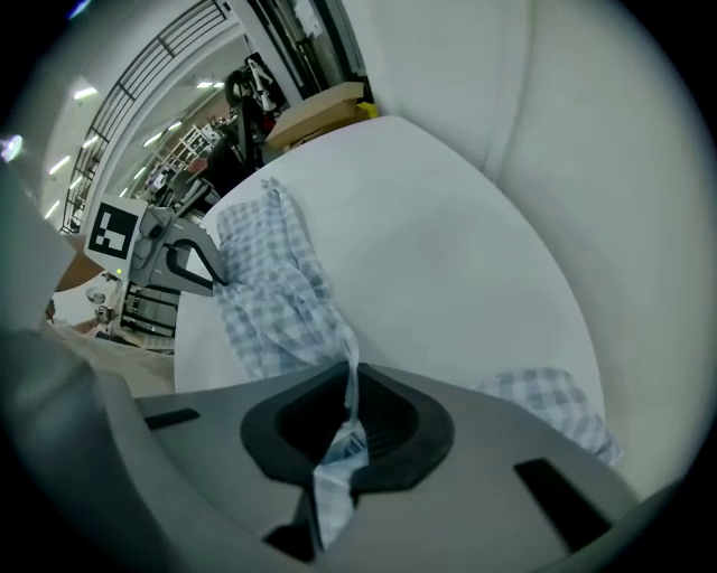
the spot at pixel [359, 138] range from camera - 28.4 cm.
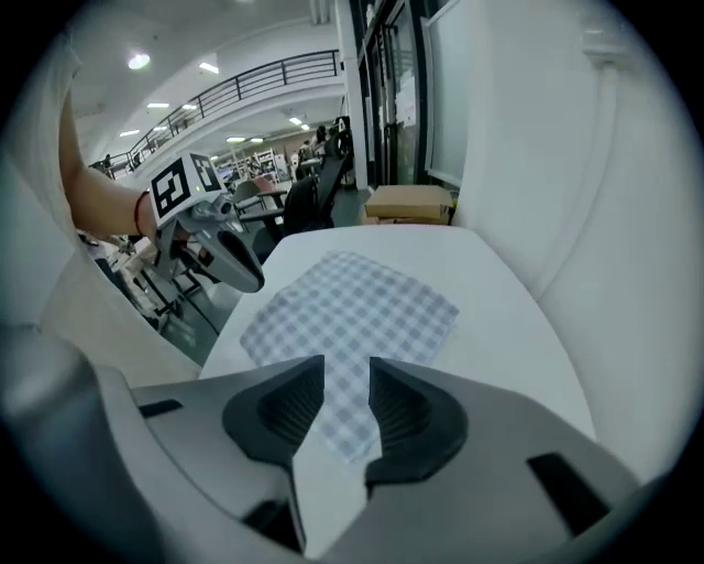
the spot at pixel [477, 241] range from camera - 38.8 cm.
